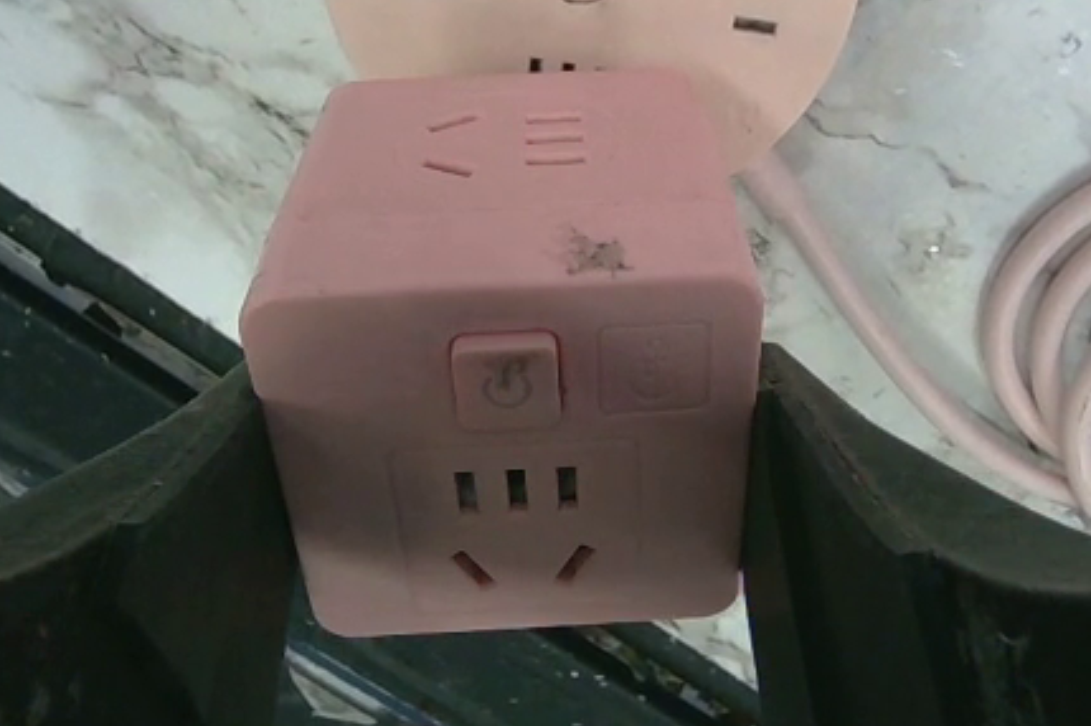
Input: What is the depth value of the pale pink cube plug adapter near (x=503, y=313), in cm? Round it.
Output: about 11 cm
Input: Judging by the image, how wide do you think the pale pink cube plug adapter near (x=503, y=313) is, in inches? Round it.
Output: about 2 in
